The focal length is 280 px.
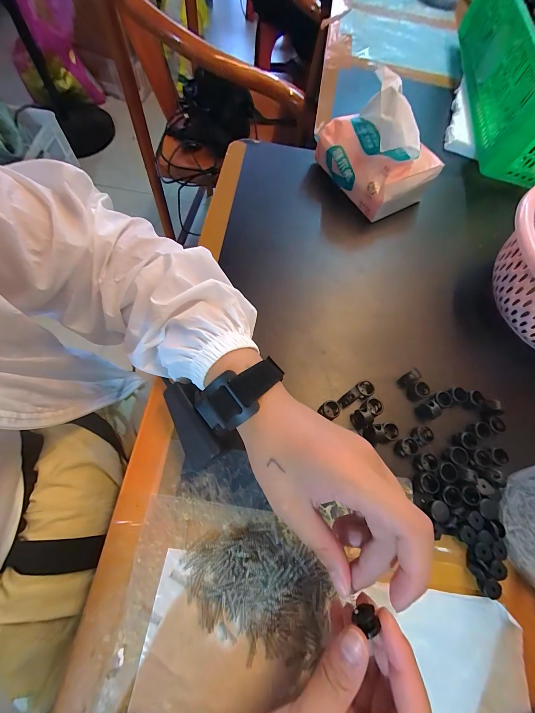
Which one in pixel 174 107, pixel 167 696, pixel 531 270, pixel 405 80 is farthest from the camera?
pixel 174 107

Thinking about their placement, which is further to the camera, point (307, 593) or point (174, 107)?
point (174, 107)

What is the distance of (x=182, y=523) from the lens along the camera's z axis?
0.722 feet

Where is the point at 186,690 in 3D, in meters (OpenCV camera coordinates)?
(-0.053, 0.221, 0.182)

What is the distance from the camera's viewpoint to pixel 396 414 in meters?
0.277

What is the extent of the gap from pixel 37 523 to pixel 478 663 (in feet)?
1.292

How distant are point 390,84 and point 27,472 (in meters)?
0.571

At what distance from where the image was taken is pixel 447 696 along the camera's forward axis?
0.629 feet

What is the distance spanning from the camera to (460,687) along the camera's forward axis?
7.65 inches

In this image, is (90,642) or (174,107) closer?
(90,642)

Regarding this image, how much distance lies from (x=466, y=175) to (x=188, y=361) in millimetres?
508

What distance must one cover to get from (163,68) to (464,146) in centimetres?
89.7

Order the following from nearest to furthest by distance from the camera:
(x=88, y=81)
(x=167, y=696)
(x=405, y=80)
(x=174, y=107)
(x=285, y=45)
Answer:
(x=167, y=696) → (x=405, y=80) → (x=174, y=107) → (x=88, y=81) → (x=285, y=45)

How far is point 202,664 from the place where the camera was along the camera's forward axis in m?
0.187

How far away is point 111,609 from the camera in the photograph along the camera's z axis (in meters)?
0.196

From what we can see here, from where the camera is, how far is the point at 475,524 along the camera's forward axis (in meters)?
0.229

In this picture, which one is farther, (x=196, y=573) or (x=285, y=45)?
(x=285, y=45)

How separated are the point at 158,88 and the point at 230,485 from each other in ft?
3.709

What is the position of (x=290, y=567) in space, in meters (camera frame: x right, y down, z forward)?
(0.017, 0.160, 0.209)

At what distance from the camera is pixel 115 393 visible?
0.395 meters

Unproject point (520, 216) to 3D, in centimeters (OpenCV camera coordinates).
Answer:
(26.3, -14.5, 29.2)

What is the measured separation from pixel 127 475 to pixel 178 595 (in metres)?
0.095

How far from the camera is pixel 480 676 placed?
19.7 cm
